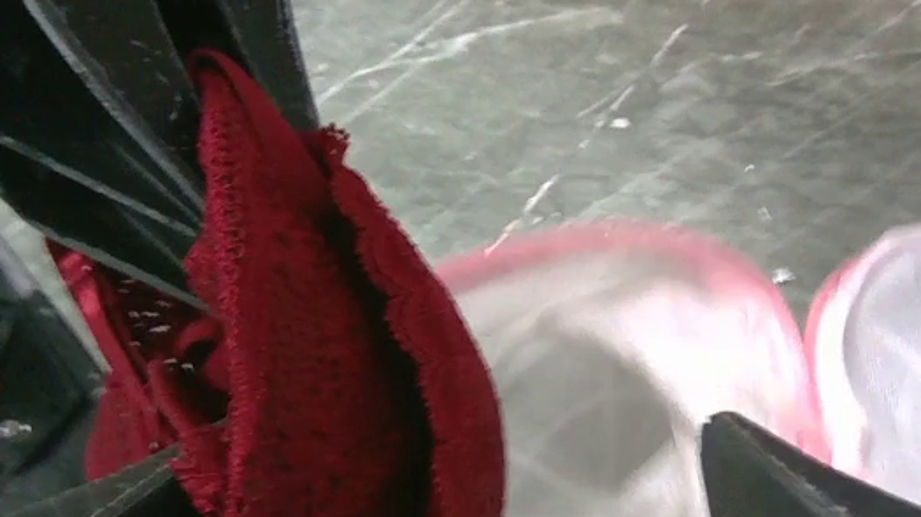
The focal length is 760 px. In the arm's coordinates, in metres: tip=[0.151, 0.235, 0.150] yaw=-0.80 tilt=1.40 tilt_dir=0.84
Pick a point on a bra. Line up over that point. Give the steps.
Bra: pixel (325, 444)
Where the gripper would land: (489, 428)
Gap right in the picture ≈ -0.005 m
Gap up in the picture ≈ -0.017 m
Picture right, in the arm's axes = (cos(yaw), sin(yaw)) = (cos(-0.80), sin(-0.80)) = (0.697, -0.717)
Picture up, in the arm's axes = (-sin(yaw), cos(yaw)) = (0.717, 0.697)
Move = gap right × picture right + gap up × picture up = -0.005 × (0.697, -0.717) + (-0.017) × (0.717, 0.697) = (-0.016, -0.008) m
Goal = tip + move = (0.151, 0.235) + (-0.016, -0.008) = (0.135, 0.227) m
Length of the move = √((-0.016)² + (-0.008)²) = 0.018 m
Lined up before the move (within 0.02 m)? 0.018 < 0.02, so yes
